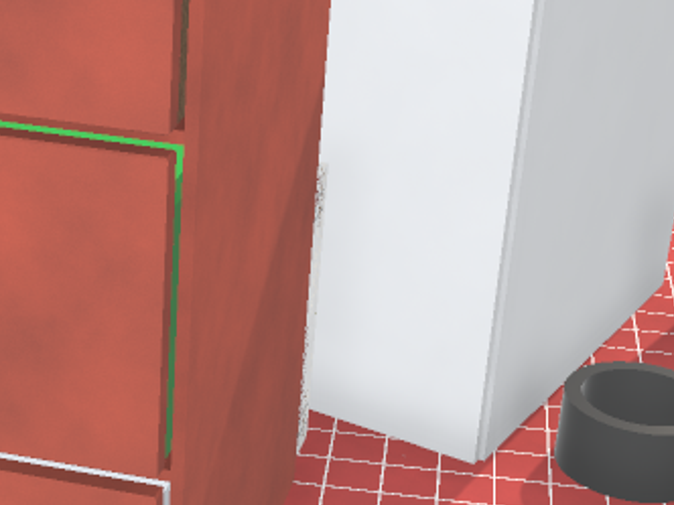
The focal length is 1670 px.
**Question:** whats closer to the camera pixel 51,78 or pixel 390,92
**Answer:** Pretty sure it's pixel 51,78.

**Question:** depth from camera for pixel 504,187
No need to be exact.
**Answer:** About 991 mm from the camera.

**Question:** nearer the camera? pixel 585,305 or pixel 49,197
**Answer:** Looks like pixel 49,197.

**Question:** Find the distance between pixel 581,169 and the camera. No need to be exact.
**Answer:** I'd say 1089 mm.

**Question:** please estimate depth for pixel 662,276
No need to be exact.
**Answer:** Roughly 1344 mm.

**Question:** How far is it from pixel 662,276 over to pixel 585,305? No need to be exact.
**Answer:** Approximately 189 mm.

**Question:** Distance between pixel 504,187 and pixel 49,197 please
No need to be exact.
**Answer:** Around 390 mm.

